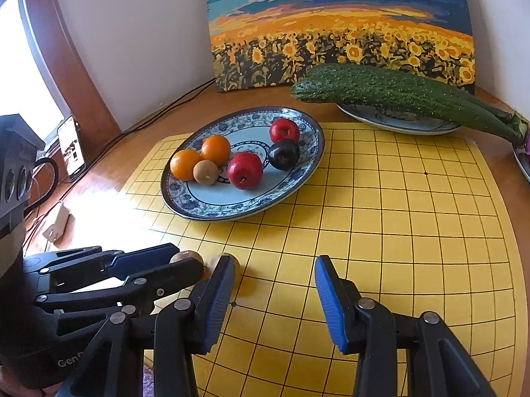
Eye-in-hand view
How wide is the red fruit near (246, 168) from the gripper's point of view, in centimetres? roughly 3.0cm
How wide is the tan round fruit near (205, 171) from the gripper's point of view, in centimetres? roughly 2.5cm
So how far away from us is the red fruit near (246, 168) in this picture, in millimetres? roughly 180mm
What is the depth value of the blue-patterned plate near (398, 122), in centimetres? roughly 21.9cm
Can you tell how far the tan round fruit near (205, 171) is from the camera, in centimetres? roughly 20.0cm
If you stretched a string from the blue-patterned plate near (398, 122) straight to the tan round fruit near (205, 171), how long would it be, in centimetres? roughly 21.6cm
